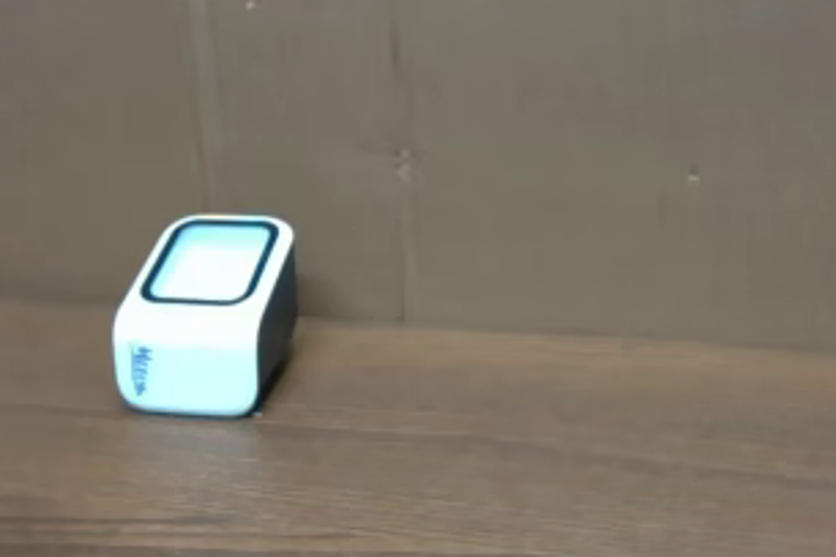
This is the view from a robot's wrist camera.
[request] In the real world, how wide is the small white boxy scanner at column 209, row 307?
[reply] Close to 4.4 inches.
